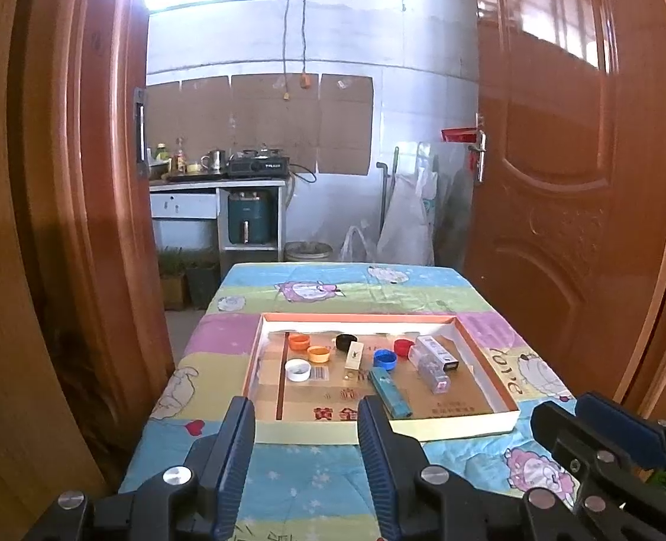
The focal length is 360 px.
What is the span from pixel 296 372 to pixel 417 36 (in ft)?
7.842

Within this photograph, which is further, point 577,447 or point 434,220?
point 434,220

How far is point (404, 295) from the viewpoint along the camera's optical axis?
70.1 cm

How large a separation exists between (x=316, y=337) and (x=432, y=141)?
6.870 ft

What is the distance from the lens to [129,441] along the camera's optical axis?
29.3cm

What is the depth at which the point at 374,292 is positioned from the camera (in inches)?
27.31

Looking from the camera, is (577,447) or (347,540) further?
(347,540)

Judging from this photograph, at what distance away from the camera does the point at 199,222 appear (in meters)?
2.089

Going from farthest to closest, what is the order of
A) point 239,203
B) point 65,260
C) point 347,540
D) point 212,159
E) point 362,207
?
point 362,207, point 212,159, point 239,203, point 65,260, point 347,540

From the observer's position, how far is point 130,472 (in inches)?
10.25

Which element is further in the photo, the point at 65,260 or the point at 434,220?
the point at 434,220

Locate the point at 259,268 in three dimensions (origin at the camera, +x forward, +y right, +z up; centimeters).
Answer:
(81.0, -16.4, 0.5)

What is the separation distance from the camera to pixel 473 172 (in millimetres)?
1210

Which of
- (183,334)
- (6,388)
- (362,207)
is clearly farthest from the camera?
(362,207)

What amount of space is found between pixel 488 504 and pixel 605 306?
76.6 centimetres

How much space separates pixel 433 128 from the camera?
2.222 meters

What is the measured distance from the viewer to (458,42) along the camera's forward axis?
79.50 inches

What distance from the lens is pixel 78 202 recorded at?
0.244 meters

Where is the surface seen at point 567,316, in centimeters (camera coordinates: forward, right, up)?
(73.4, 56.3, -9.1)

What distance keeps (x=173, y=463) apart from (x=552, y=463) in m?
0.389

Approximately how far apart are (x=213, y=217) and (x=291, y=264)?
1.130m

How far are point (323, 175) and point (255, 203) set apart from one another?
54.4 centimetres

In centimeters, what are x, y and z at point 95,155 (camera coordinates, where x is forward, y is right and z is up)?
(25.7, -20.3, 10.8)
